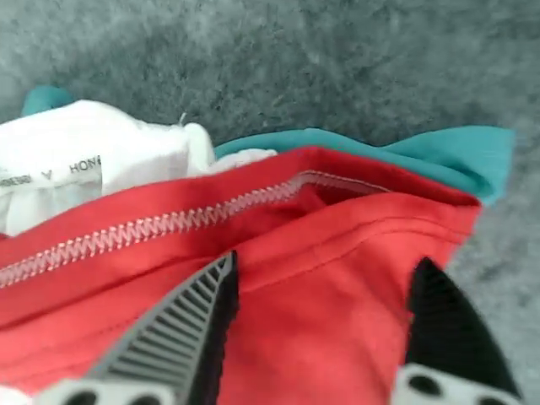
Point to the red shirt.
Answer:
(337, 337)

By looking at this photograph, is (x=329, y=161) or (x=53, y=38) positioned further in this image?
(x=53, y=38)

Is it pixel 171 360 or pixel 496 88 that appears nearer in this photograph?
pixel 171 360

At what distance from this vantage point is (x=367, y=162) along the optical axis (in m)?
0.144

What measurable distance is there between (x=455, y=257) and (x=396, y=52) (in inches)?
3.63

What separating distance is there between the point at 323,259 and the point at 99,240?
69mm

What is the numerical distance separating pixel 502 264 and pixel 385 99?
0.089 m

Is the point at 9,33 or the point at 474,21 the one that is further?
the point at 9,33

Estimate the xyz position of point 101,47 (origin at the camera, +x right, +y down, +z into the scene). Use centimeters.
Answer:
(-7.5, -7.0, 17.2)

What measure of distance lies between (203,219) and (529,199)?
135 mm

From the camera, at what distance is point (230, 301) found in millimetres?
111

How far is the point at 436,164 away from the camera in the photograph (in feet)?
0.486

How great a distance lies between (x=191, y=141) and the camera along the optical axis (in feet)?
0.375

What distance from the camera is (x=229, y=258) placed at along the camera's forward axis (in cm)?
11.4

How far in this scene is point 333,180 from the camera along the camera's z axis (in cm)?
14.6

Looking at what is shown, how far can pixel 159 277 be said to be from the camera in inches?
4.47

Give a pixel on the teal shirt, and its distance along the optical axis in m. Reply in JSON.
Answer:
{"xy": [456, 157], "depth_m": 0.148}

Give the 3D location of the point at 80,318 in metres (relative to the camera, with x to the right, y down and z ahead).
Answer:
(-0.054, 0.033, 0.109)

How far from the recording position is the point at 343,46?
15.5 cm
